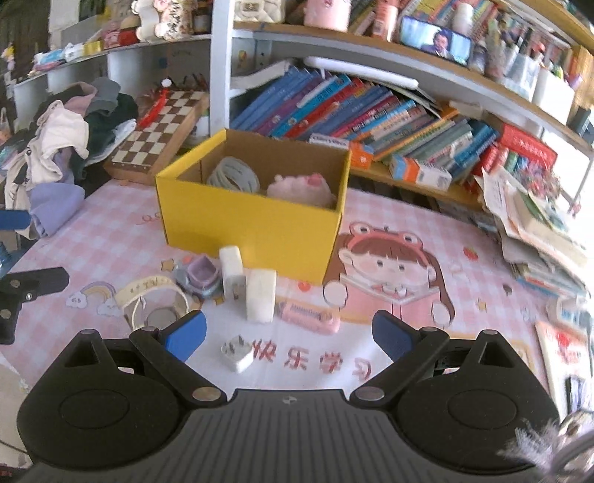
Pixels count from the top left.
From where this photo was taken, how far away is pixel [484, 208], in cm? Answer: 47.0
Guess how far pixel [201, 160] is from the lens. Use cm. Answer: 41.8
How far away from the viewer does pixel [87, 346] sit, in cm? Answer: 6.8
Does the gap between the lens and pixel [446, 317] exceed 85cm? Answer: No.
